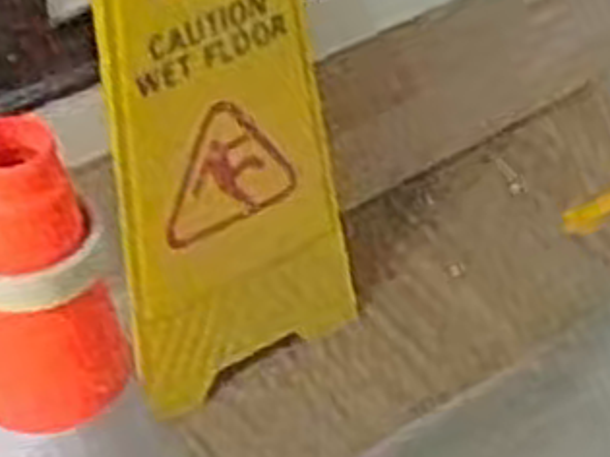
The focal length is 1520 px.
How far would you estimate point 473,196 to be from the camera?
2.133 m

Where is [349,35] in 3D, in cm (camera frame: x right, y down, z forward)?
(5.4, -23.3, 184.7)

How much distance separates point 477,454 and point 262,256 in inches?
13.33

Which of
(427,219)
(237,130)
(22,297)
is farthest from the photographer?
(427,219)

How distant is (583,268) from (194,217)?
24.04 inches

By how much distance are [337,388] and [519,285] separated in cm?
27.7

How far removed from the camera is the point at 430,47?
77.95 inches

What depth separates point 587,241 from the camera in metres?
2.107

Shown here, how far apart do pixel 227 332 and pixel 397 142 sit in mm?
405

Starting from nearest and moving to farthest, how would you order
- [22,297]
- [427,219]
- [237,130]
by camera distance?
[22,297] < [237,130] < [427,219]

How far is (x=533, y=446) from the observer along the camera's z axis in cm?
175.6

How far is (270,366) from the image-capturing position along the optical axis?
75.21 inches

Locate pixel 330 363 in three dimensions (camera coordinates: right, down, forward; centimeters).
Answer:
(3.3, 17.3, 195.5)

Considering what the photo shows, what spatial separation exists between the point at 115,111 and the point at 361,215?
56.4cm

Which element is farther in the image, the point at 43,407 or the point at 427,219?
the point at 427,219

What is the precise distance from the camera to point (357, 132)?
1.995 meters

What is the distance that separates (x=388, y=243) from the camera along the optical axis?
6.763 ft

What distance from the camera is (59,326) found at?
0.904 meters

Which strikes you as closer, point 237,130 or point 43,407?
point 43,407

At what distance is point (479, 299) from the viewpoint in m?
1.981

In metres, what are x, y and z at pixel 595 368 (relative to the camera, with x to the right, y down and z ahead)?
(0.360, 0.174, 1.872)

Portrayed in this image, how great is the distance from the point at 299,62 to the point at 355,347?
17.17 inches

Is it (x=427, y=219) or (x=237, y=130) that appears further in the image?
(x=427, y=219)
